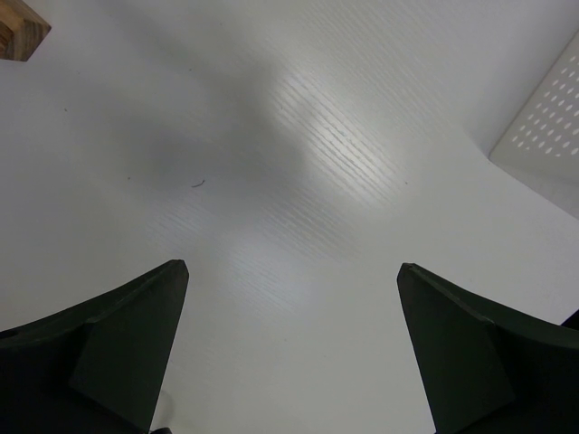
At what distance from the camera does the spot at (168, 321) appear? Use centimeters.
12.9 cm
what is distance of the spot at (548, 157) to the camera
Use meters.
0.230 m
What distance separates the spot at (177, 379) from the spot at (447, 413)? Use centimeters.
29.3 cm
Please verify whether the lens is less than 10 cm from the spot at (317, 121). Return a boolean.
False
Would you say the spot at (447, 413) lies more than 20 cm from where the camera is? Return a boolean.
False
